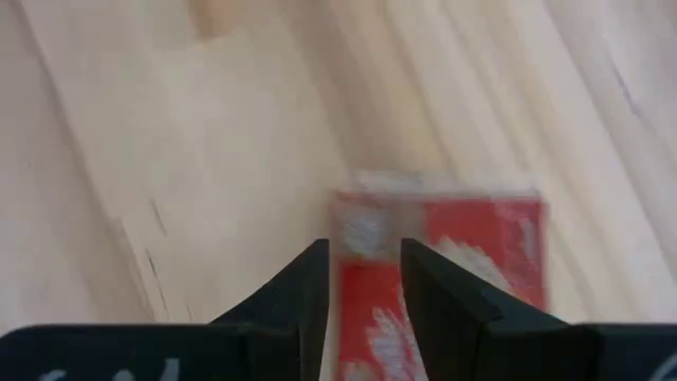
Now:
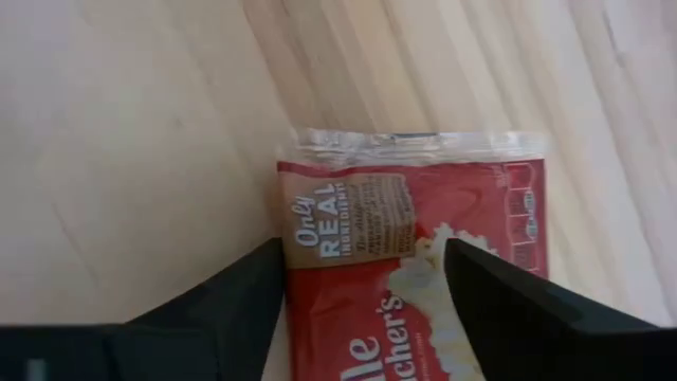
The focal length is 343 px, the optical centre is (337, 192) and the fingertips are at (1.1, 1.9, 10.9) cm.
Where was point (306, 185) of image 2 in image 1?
[353, 208]
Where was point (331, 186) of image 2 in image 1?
[370, 209]
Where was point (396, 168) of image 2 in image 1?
[413, 195]
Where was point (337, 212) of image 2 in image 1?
[372, 225]
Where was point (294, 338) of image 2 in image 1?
[343, 313]
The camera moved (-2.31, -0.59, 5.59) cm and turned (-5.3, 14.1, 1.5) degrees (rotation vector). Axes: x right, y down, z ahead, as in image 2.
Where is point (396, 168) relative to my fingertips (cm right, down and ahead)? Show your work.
Same point in image 1: (413, 195)
Lens distortion: small
Corrected for the turn = (413, 195) rotated by (5.3, -14.1, -1.5) degrees = (327, 162)
Parallax in x = 327 - 396 = -69 px
Pixels from centre = 327 - 337 = -10 px
Depth = (focal length * move right - pixels from centre * move ahead) / parallax = (343 * (-2.31) - (-10) * 5.59) / (-69) = (-792.33 - (-55.9)) / (-69) = -736.43 / (-69) = 10.7 cm
Right of the camera = (x - centre x) * depth / focal length = (396 - 337) * 10.7 / 343 = 1.8 cm
Down from the camera = (y - centre y) * depth / focal length = (168 - 192) * 10.7 / 343 = -0.7 cm
From the fingertips = (right, down, depth) - fingertips = (1.8, -0.7, 10.7) - (1.1, 1.9, 10.9) = (0.7, -2.6, -0.2) cm
Between the fingers? no
